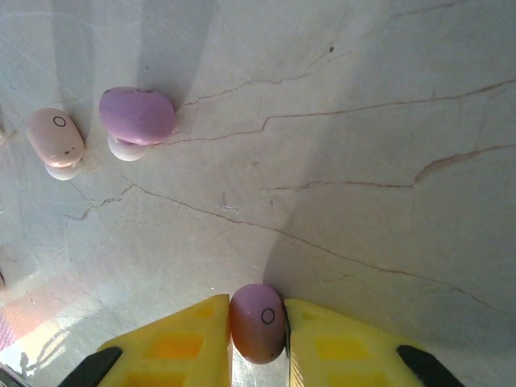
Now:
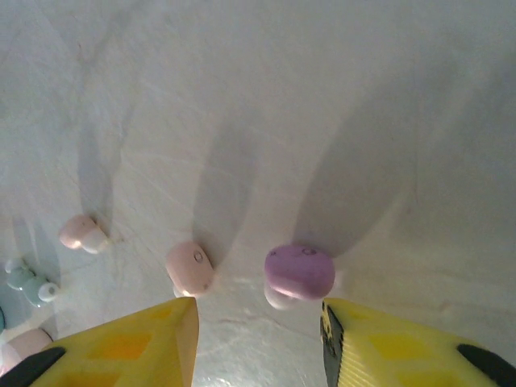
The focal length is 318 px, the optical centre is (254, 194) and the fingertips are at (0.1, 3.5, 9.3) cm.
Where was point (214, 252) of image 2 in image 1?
[82, 120]
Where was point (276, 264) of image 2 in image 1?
[112, 105]
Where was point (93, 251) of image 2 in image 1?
out of view
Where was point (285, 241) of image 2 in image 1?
[126, 84]
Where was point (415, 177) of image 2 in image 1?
out of view
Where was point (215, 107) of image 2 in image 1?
out of view
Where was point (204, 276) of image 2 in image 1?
[67, 143]
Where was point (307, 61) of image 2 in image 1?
out of view
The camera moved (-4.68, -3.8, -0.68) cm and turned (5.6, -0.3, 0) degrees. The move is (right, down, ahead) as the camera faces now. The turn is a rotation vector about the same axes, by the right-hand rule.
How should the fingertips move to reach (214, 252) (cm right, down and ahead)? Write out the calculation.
Same point in image 1: (82, 120)
Lens distortion: small
With the camera's turn undone = (82, 120) rotated by (-5.6, 0.3, 0) degrees = (87, 152)
Disparity in x = 87 − 214 = -127 px
Pixels from centre = 87 − 254 = -167 px
Depth = (focal length × move right − pixels from centre × move ahead) ÷ disparity = (318 × (-4.68) − (-167) × (-0.68)) ÷ (-127) = (-1488.24 − 113.56) ÷ (-127) = -1601.8 ÷ (-127) = 12.6 cm
Right of the camera = (x − centre x) × depth ÷ focal length = (214 − 254) × 12.6 ÷ 318 = -1.6 cm
Down from the camera = (y − centre y) × depth ÷ focal length = (252 − 194) × 12.6 ÷ 318 = 2.3 cm
Offset = (right, down, depth) − fingertips = (-1.6, 2.3, 12.6) − (0.1, 3.5, 9.3) = (-1.7, -1.2, 3.3) cm
Between the fingers? no
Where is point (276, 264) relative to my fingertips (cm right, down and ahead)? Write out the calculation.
Same point in image 1: (112, 105)
Lens distortion: small
With the camera's turn undone = (112, 105) rotated by (-5.6, 0.3, 0) degrees = (117, 138)
Disparity in x = 117 − 276 = -159 px
Pixels from centre = 117 − 254 = -137 px
Depth = (focal length × move right − pixels from centre × move ahead) ÷ disparity = (318 × (-4.68) − (-137) × (-0.68)) ÷ (-159) = (-1488.24 − 93.16) ÷ (-159) = -1581.4 ÷ (-159) = 9.9 cm
Right of the camera = (x − centre x) × depth ÷ focal length = (276 − 254) × 9.9 ÷ 318 = 0.7 cm
Down from the camera = (y − centre y) × depth ÷ focal length = (264 − 194) × 9.9 ÷ 318 = 2.2 cm
Offset = (right, down, depth) − fingertips = (0.7, 2.2, 9.9) − (0.1, 3.5, 9.3) = (0.6, -1.3, 0.6) cm
Between the fingers? maybe
